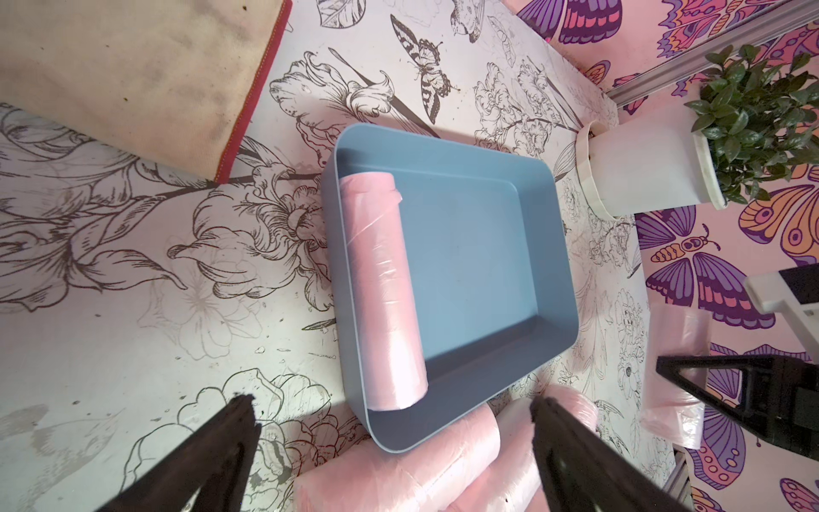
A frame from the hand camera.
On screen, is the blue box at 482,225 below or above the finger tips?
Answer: The blue box at 482,225 appears above the finger tips in the image.
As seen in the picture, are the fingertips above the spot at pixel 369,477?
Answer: Yes.
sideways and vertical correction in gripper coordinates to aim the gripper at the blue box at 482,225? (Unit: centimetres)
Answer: Move 8.7 centimetres right and 2.3 centimetres down.
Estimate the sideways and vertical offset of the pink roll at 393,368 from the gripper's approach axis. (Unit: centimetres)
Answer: Shift 0.2 centimetres left and 4.0 centimetres down.
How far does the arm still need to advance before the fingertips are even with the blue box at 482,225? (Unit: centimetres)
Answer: 21.2 centimetres or so.
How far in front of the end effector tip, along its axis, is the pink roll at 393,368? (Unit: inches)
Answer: 2.1 inches in the pointing direction.
